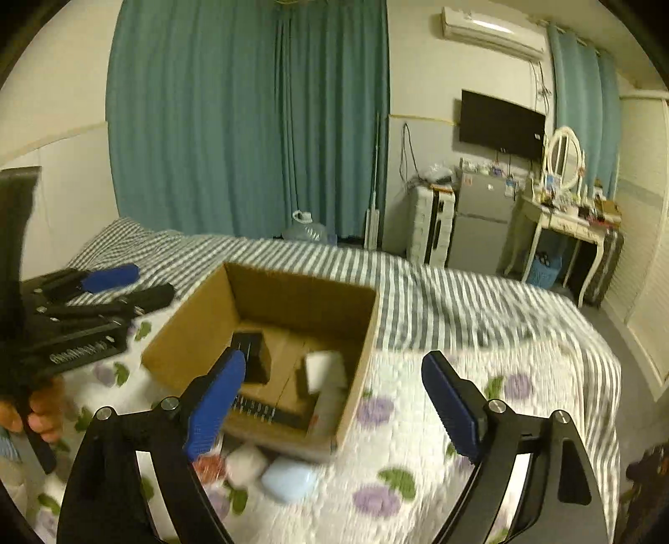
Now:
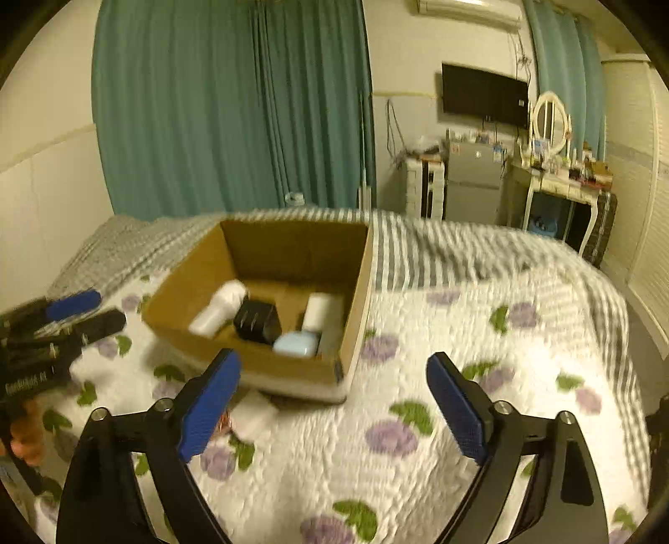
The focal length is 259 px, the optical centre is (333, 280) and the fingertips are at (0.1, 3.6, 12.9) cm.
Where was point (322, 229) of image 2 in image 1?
[329, 287]
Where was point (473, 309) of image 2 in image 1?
[470, 377]
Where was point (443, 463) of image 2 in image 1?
[420, 527]
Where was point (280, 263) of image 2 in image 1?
[283, 310]
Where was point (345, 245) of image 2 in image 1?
[351, 304]
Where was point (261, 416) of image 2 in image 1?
[255, 466]
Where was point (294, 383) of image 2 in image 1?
[289, 444]
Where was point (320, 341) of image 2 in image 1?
[317, 403]
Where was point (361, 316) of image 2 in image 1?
[360, 386]
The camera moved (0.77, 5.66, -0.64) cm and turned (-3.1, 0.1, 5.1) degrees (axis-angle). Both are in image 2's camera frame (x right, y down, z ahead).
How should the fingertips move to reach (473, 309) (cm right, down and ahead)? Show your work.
Match in image 1: (470, 377)
Lens distortion: too large to triangulate
Depth by eye ≈ 29.8 cm
Right of the camera ≈ 18.1 cm
Down from the camera ≈ 3.8 cm
Offset = (right, down, depth) - fingertips = (18.1, 3.8, 29.8) - (0.1, 3.6, 12.9) = (18.0, 0.2, 16.9) cm
Would closing now pinch that exact spot? no
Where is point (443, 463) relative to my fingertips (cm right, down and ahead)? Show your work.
Match in image 1: (420, 527)
Lens distortion: too large to triangulate
Depth by eye ≈ 16.4 cm
Right of the camera ≈ 9.3 cm
Down from the camera ≈ 15.5 cm
Offset = (right, down, depth) - fingertips = (9.3, 15.5, 16.4) - (0.1, 3.6, 12.9) = (9.2, 11.9, 3.5) cm
Would closing now pinch that exact spot? no
